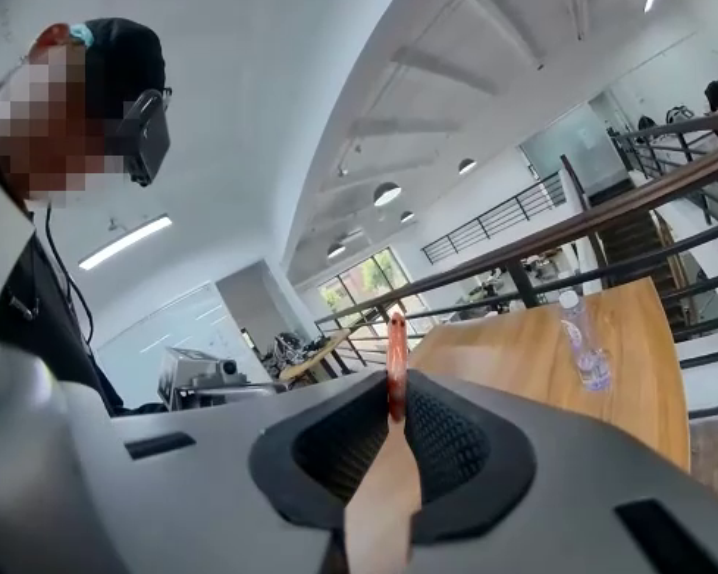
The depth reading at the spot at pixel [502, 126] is 11.9 ft.
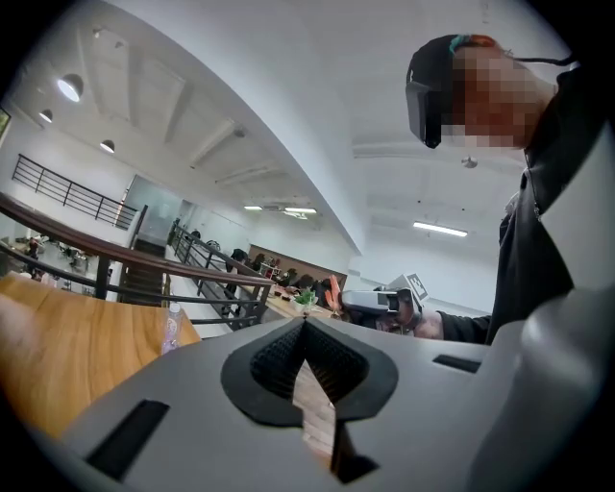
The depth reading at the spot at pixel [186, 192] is 13.0 ft.
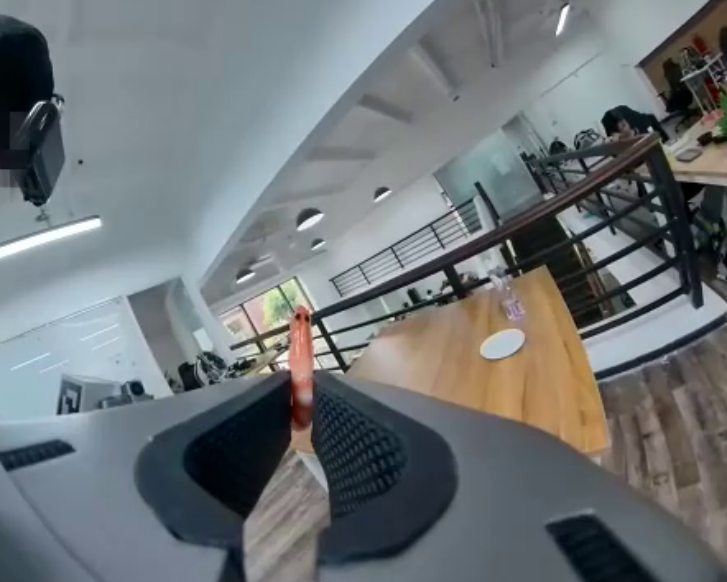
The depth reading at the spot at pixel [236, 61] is 4.0 ft.
